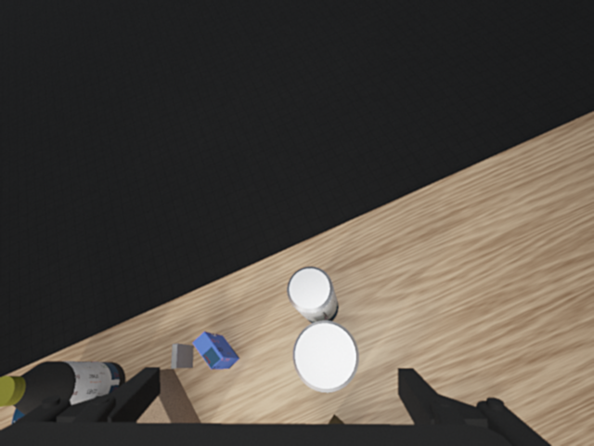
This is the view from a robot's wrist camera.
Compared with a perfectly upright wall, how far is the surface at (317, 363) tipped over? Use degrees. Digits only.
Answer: 90
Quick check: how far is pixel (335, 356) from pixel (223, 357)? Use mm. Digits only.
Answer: 152
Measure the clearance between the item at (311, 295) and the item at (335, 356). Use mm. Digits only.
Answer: 7
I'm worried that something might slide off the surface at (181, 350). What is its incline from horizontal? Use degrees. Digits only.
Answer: 89
